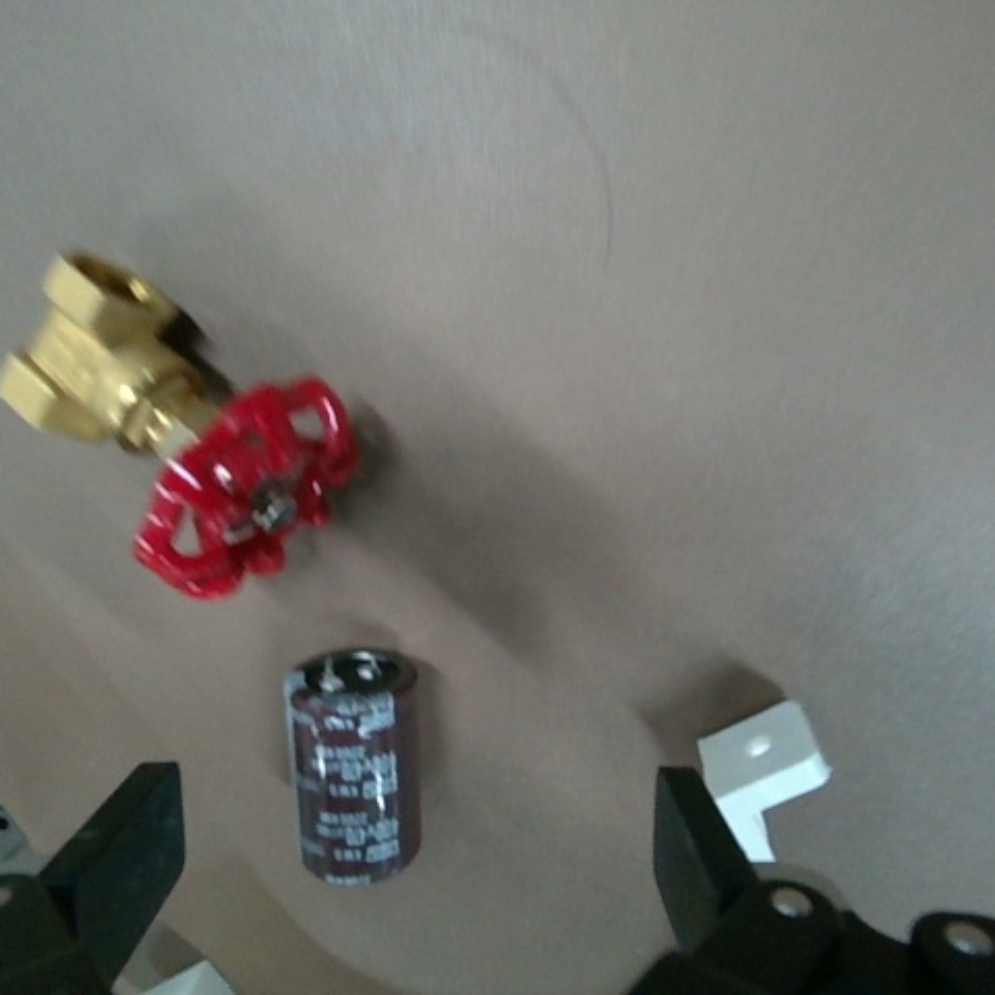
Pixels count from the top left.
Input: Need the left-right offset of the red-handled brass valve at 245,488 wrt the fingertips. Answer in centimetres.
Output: 3.1 centimetres left
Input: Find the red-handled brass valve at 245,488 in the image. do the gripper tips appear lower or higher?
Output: lower
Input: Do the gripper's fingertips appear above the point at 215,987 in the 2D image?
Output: yes
